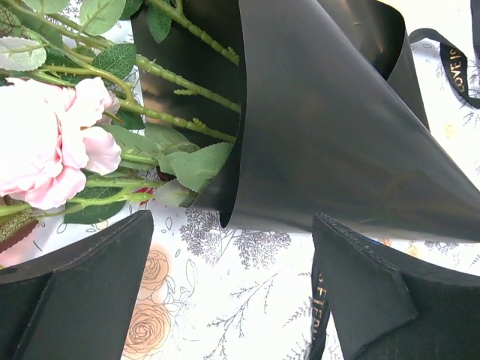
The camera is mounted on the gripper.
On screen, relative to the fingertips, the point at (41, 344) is lower.
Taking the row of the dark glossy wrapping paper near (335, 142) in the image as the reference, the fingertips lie below it.
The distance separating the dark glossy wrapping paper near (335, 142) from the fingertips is 7.0 cm.
